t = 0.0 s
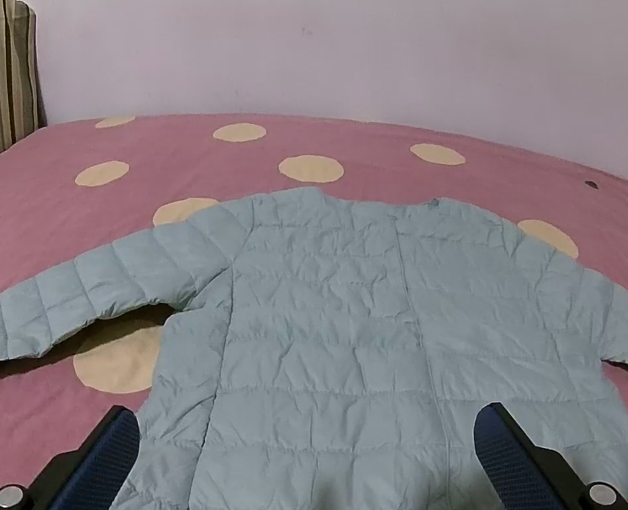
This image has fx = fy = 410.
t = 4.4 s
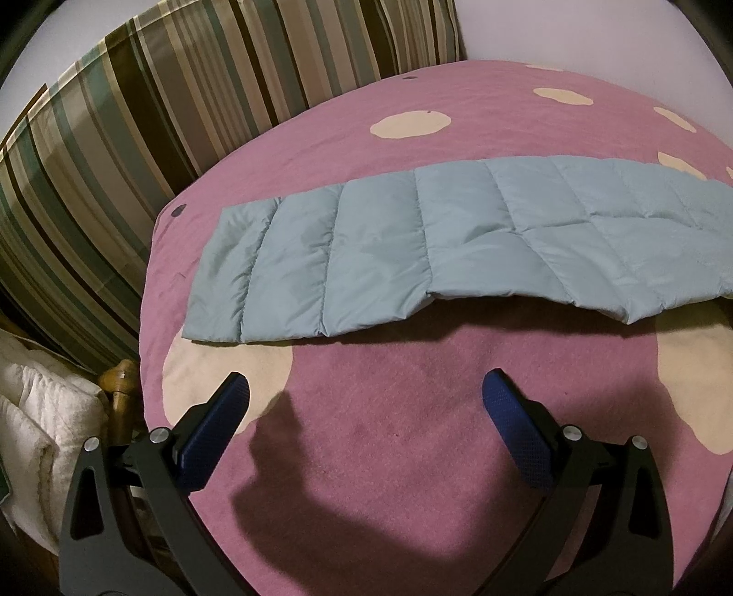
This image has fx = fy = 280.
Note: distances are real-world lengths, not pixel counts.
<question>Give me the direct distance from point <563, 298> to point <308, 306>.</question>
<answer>11 cm</answer>
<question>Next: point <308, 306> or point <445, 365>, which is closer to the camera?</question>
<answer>point <445, 365></answer>
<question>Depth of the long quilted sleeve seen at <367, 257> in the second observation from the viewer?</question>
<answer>14 cm</answer>
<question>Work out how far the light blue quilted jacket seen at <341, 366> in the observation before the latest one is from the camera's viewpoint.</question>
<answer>32 cm</answer>
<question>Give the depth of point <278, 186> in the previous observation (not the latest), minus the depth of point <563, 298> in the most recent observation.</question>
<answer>54 cm</answer>
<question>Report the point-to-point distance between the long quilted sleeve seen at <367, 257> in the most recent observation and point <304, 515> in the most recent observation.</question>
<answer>12 cm</answer>
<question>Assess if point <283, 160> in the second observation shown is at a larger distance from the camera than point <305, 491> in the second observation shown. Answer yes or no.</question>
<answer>yes</answer>
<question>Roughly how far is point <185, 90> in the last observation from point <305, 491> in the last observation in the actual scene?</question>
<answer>63 cm</answer>
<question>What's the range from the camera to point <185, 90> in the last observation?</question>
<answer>34 cm</answer>
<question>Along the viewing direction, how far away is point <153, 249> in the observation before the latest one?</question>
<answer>44 cm</answer>
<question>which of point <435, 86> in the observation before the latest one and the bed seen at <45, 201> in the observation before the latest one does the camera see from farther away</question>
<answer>point <435, 86> in the observation before the latest one</answer>
